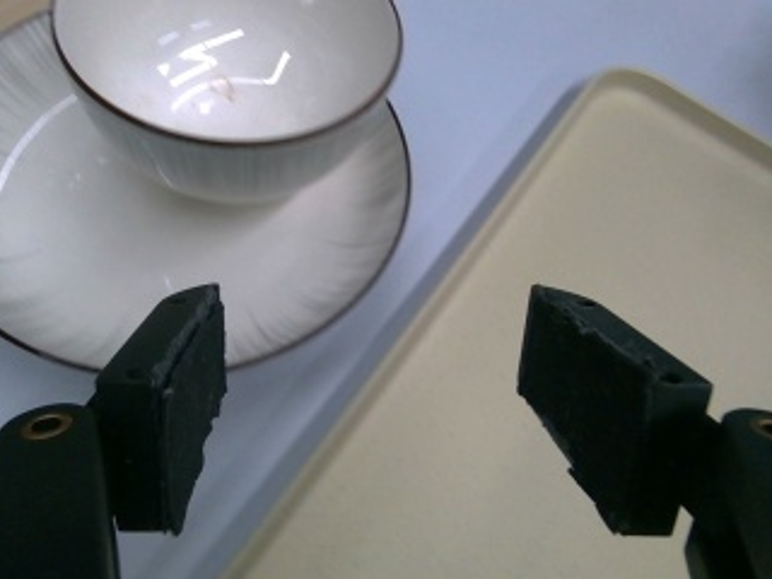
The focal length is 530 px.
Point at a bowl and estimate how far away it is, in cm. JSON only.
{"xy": [230, 90], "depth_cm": 22.3}
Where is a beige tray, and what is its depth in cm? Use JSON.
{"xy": [659, 215], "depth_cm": 25.9}
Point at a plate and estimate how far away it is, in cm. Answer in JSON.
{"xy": [63, 242], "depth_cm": 20.2}
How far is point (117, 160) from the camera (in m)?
0.221
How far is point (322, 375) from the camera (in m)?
0.203
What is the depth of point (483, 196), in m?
0.252
